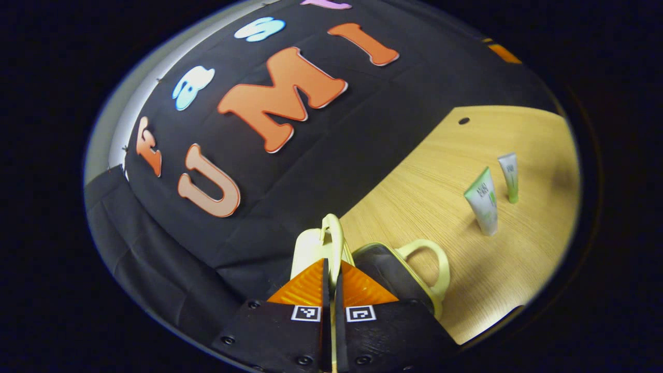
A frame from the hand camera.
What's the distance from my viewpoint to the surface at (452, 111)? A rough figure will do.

23 inches.

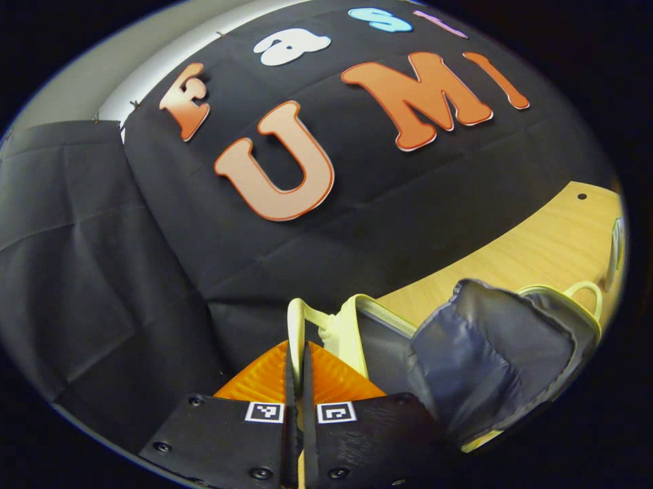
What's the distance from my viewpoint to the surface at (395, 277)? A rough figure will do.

27 inches.

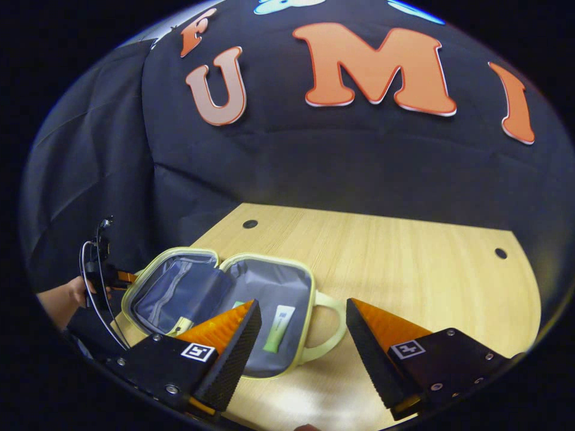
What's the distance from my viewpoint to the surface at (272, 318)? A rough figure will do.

13 inches.

